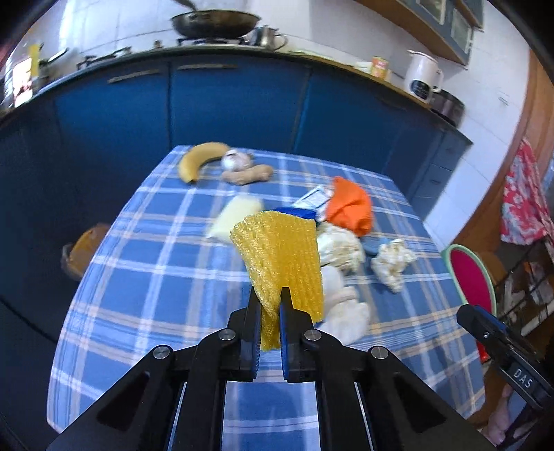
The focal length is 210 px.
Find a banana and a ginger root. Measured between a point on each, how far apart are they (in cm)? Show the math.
Banana: at (200, 154), depth ≈ 36.2 cm
Ginger root: at (260, 172), depth ≈ 35.5 cm
Difference in the image plane ≈ 12.1 cm
Depth difference = 36.2 - 35.5 = 0.7 cm
Straight-line distance = √(difference in the image plane² + depth difference²) = √(12.1² + 0.7²) = 12.1 cm
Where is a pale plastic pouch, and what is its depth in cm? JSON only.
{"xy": [243, 205], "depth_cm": 27.9}
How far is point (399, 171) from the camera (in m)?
0.879
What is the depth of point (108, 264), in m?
0.201
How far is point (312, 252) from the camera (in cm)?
14.4
